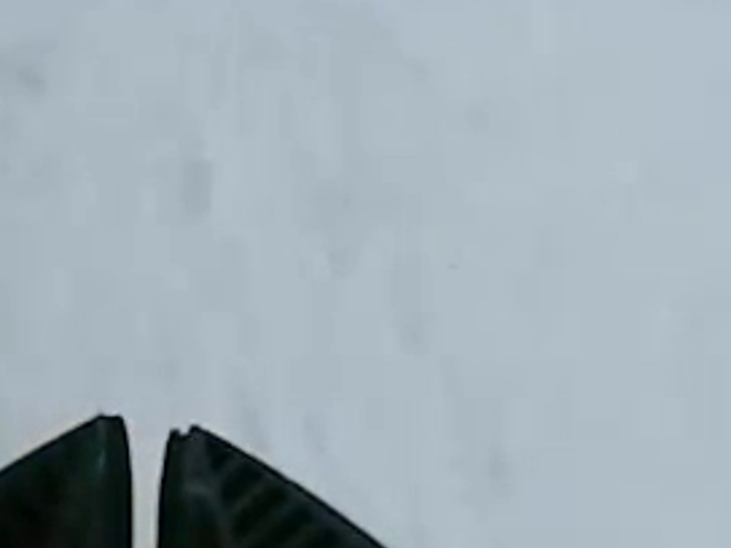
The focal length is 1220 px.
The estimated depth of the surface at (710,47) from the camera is 22 cm.
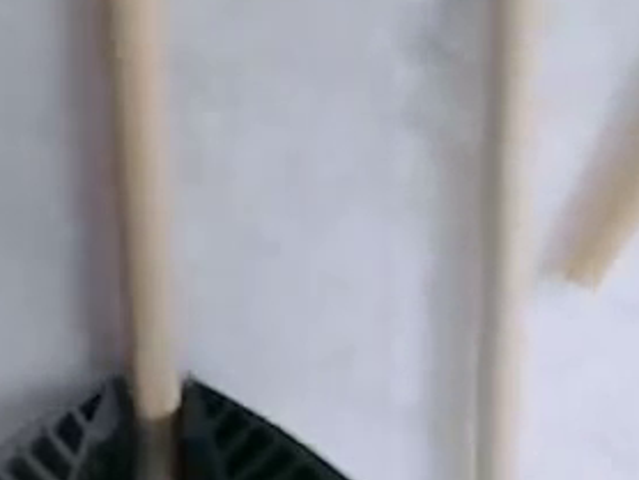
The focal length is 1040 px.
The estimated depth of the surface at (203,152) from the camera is 12 cm.
